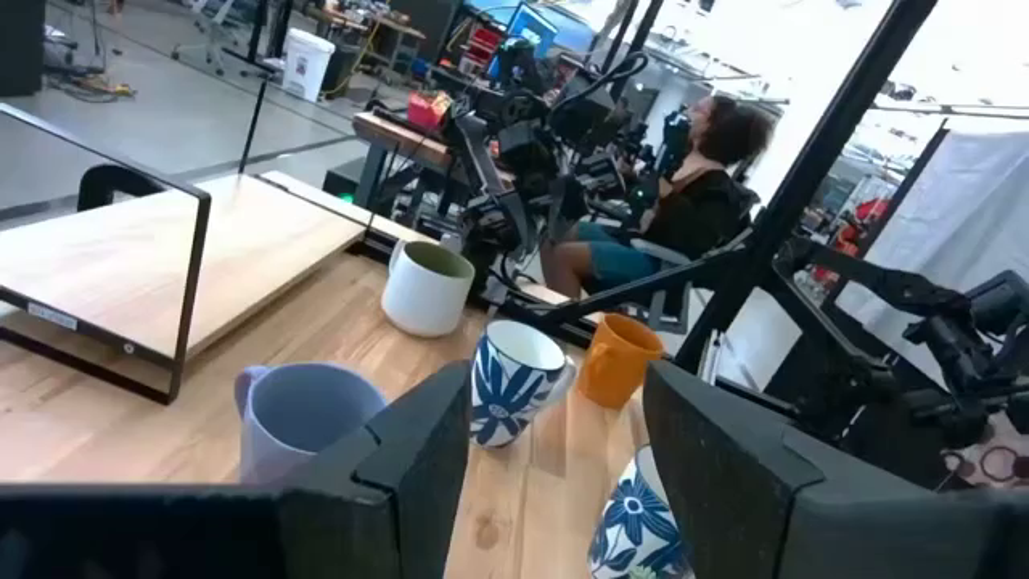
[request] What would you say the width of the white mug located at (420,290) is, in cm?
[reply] Around 10 centimeters, I'd say.
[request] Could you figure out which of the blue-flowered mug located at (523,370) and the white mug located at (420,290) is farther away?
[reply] The farther one is the white mug.
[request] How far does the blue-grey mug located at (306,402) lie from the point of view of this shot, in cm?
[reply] 37 centimeters, roughly.
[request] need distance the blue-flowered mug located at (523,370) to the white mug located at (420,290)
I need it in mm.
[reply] Around 229 millimeters, point to point.
